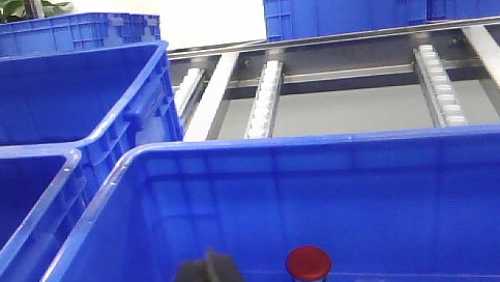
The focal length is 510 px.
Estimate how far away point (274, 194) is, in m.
0.480
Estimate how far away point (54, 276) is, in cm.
35.7
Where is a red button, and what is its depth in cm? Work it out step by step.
Location: (309, 262)
Endpoints: (286, 263), (330, 263)
Apparent size = 330 - 286 = 44 px
Real size ~ 3.7 cm
Depth = focal length * real size / apparent size = 510 * 3.7 / 44 = 42.9 cm
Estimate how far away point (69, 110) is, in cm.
85.9
